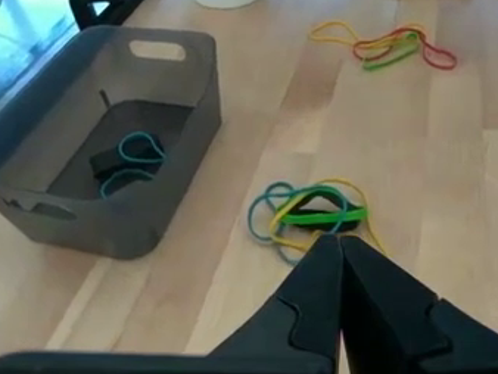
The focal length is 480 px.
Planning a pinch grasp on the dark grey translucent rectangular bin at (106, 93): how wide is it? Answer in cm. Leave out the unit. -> 22
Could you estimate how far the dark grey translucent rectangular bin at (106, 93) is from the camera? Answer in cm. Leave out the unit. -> 48
